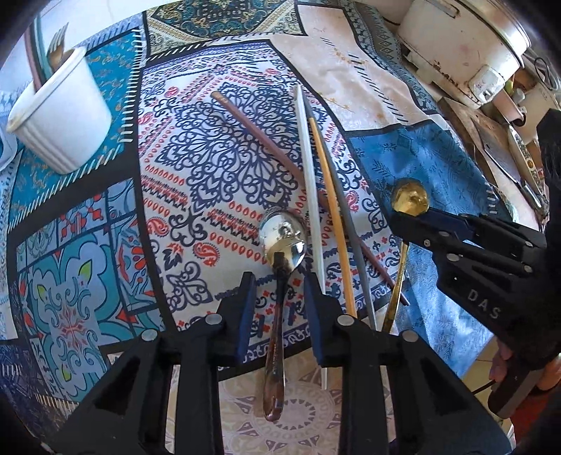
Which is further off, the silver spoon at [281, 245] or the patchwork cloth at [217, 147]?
the patchwork cloth
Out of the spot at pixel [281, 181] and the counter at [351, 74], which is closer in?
the spot at pixel [281, 181]
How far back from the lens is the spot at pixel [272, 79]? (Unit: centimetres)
roughly 18.3 centimetres
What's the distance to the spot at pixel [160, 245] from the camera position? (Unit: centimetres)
roughly 12.4 centimetres
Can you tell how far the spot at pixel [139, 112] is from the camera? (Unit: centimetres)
roughly 14.9 centimetres
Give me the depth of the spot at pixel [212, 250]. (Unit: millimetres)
roughly 128 millimetres
